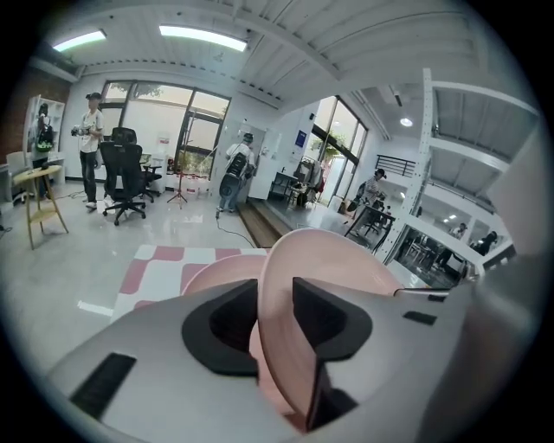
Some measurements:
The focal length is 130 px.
Along the camera's viewing axis, the surface at (x=172, y=150) is 2.4 m out.
In the real scene, the surface at (x=172, y=150) and the surface at (x=240, y=244) are separated by 2.8 m, point to point.
Measured from the camera, the surface at (x=333, y=156) sits behind the surface at (x=310, y=219) by 2.0 m.
Looking at the surface at (x=316, y=115) and the surface at (x=256, y=100), the one further back is the surface at (x=316, y=115).
